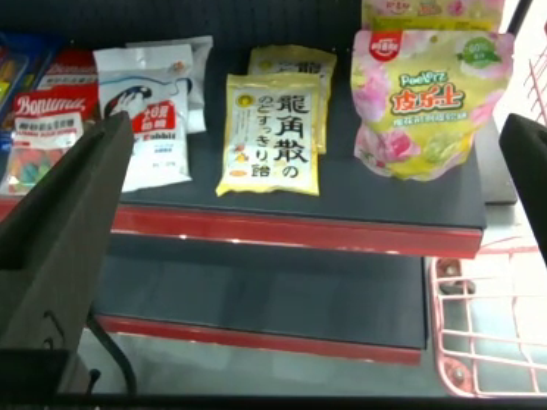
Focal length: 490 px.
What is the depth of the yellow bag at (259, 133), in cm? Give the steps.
Real size ≈ 12.2 cm
Edges: (225, 132), (315, 135)
Apparent size = √((315 − 225)² + (135 − 132)²) = 90 px
Distance = focal length × real size / apparent size = 490 × 12.2 / 90 = 66.4 cm
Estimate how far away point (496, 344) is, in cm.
95.3
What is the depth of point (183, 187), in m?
0.640
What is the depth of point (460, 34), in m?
0.519
